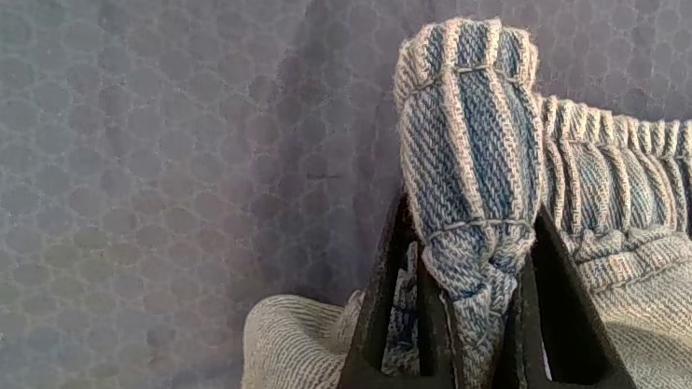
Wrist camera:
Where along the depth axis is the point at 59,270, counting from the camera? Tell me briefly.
Somewhere near 157 mm.
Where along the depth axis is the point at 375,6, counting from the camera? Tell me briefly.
Somewhere near 163 mm.
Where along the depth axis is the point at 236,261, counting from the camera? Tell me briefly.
Somewhere near 162 mm.
